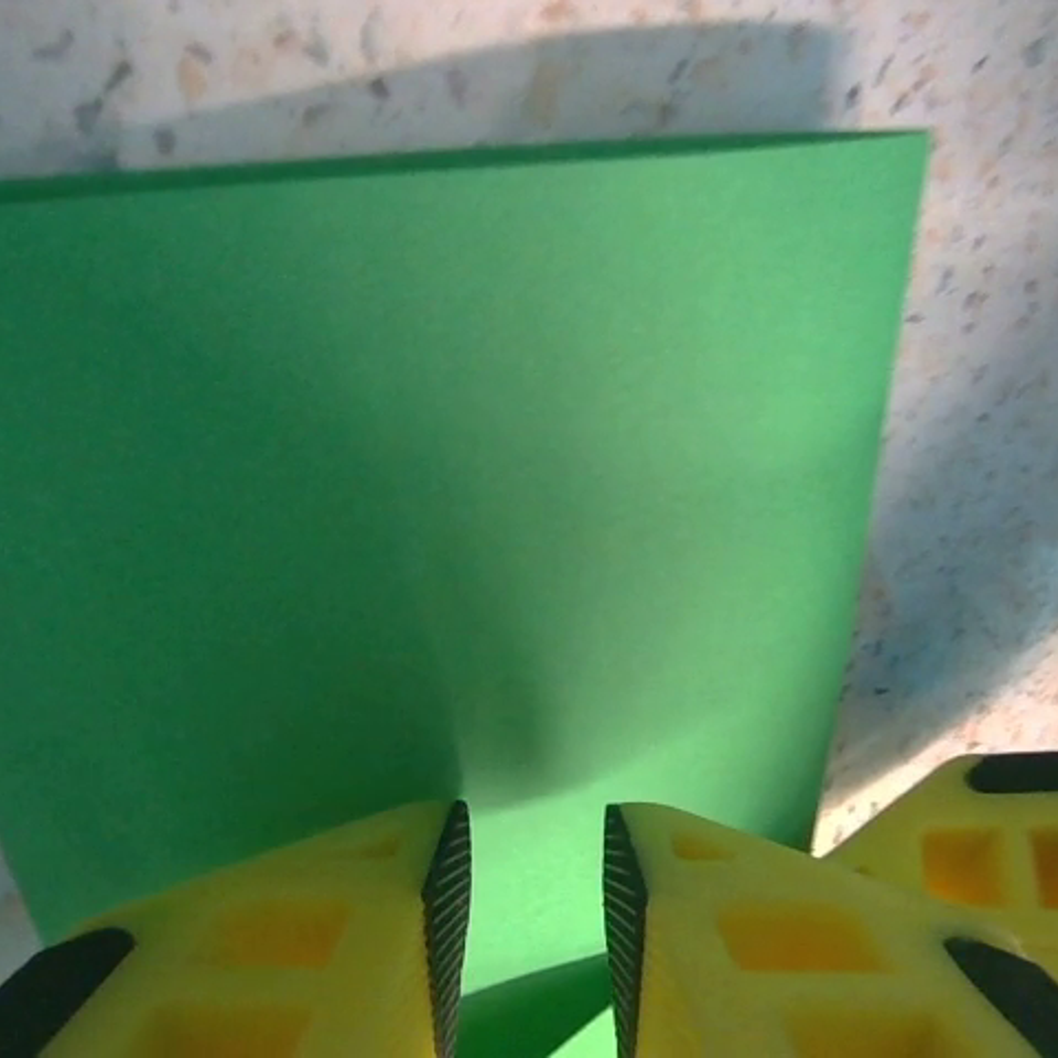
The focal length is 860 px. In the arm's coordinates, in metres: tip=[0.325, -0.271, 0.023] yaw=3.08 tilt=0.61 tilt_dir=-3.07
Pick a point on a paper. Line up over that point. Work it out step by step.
Paper: pixel (371, 441)
Going straight down, the gripper lands at: (511, 817)
Gap right in the image ~ -0.015 m
Gap up in the image ~ 0.047 m
Image right, in the arm's axes = (cos(yaw), sin(yaw)) = (cos(3.08), sin(3.08)) = (-0.998, 0.062)
Image up, in the arm's axes = (-sin(yaw), cos(yaw)) = (-0.062, -0.998)
Move = gap right * image right + gap up * image up = -0.015 * (-0.998, 0.062) + 0.047 * (-0.062, -0.998) = (0.012, -0.048) m
Goal = tip + move = (0.325, -0.271) + (0.012, -0.048) = (0.337, -0.319) m
Distance to move = sqrt(0.012**2 + (-0.048)**2) = 0.049 m
Lined up before the move (within 0.02 m)? 0.049 >= 0.02, so no
